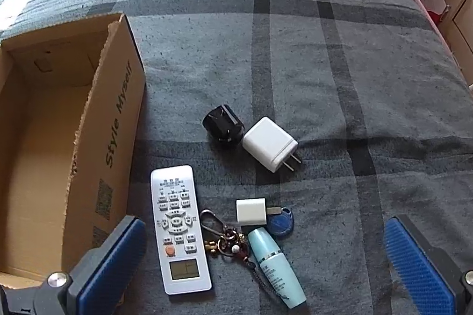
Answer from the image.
[INFO] the black plug at (222, 122)/the pale blue tube at (277, 265) closer to camera: The pale blue tube.
[INFO] the blue key fob at (282, 222) depth value: 0.290 meters.
[INFO] measured distance the bed at (320, 35) to the white remote at (179, 227): 0.355 meters.
[INFO] closer one (the open cardboard box at (104, 137), the white charger at (271, 143)): The open cardboard box.
[INFO] depth of the bed at (320, 35): 0.445 meters.
